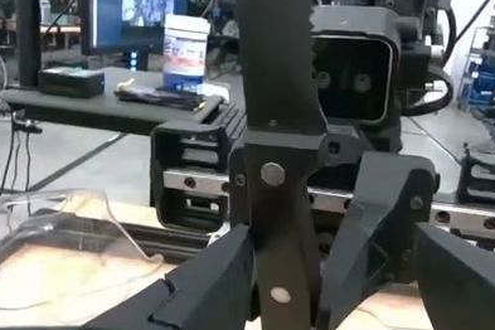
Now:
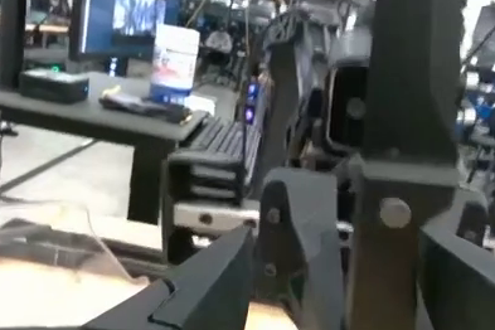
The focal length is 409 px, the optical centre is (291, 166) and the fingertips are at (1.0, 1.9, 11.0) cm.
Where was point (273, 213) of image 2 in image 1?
[240, 177]
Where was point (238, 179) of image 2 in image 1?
[219, 147]
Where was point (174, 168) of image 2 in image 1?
[161, 137]
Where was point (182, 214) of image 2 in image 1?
[169, 179]
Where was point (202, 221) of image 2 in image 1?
[186, 184]
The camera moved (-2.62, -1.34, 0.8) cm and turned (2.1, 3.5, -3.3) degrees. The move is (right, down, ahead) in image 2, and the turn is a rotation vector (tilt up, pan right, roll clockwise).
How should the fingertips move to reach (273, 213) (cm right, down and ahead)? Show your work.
Same point in image 1: (240, 177)
Lens distortion: small
Corrected for the turn = (240, 177) rotated by (-2.1, -3.5, 3.3) degrees = (213, 188)
Shift in x = 213 - 273 = -60 px
Pixels from centre = 213 - 291 = -78 px
Depth = (focal length · move right - pixels from centre · move ahead) / shift = (409 · (-2.62) - (-78) · 0.8) / (-60) = (-1071.58 - (-62.4)) / (-60) = -1009.18 / (-60) = 16.8 cm
Right of the camera = (x - centre x) · depth / focal length = (273 - 291) · 16.8 / 409 = -0.7 cm
Down from the camera = (y - centre y) · depth / focal length = (213 - 166) · 16.8 / 409 = 1.9 cm
From the fingertips = (right, down, depth) - fingertips = (-0.7, 1.9, 16.8) - (1.0, 1.9, 11.0) = (-1.7, 0.0, 5.8) cm
Between the fingers? no
